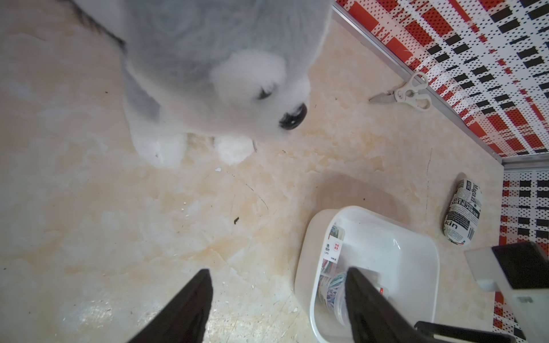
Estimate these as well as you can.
The side offset from the fingertips to the plush dog at <207, 59> works out to 1.0 inches left.
The plush dog at <207, 59> lies ahead of the gripper tips, along the gripper axis, by 0.6 inches.
